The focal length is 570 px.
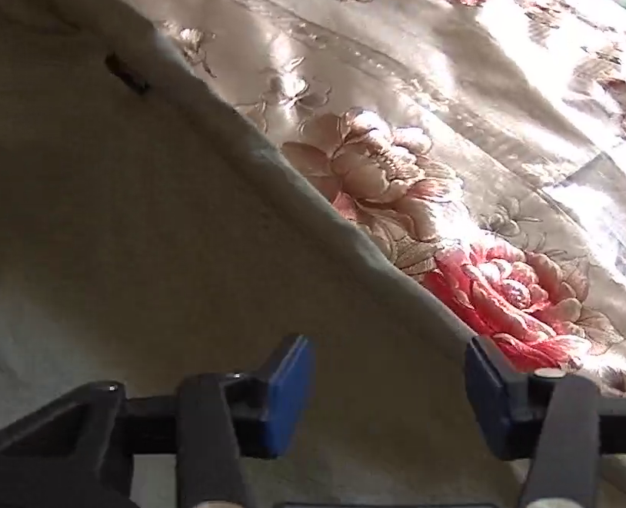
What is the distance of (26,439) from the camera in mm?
75

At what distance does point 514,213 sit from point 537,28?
261 millimetres

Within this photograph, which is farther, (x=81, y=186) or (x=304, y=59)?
(x=304, y=59)

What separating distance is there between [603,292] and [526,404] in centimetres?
25.7

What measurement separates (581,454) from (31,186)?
0.640 feet

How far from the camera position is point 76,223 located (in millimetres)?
191

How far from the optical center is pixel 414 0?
0.481 metres

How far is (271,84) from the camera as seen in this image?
1.242 feet

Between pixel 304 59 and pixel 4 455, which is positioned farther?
pixel 304 59

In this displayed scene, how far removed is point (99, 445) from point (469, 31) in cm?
47.8

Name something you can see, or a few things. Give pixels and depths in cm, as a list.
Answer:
- pants (32, 157): 19.3 cm

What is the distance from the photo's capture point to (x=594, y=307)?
0.302 metres

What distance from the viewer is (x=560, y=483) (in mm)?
60

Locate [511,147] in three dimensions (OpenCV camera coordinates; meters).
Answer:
(0.137, -0.074, 0.375)

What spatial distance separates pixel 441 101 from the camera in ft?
1.301

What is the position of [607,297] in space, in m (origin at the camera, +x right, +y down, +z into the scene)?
(0.172, 0.028, 0.306)

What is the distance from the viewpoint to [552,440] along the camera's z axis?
0.232ft

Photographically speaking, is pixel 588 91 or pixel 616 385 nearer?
pixel 616 385
